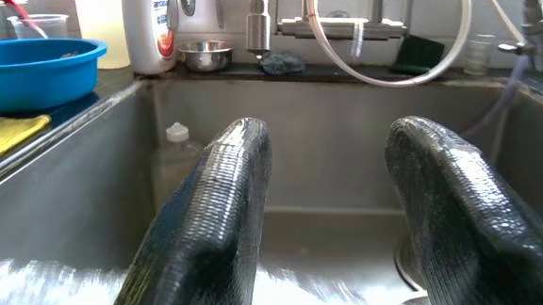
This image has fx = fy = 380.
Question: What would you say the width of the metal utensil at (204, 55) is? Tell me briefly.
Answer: The real width of the metal utensil at (204, 55) is roughly 0.074 metres.

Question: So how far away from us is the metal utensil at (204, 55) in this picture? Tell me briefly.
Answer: Along the camera's viewing axis, the metal utensil at (204, 55) is 0.546 metres out.

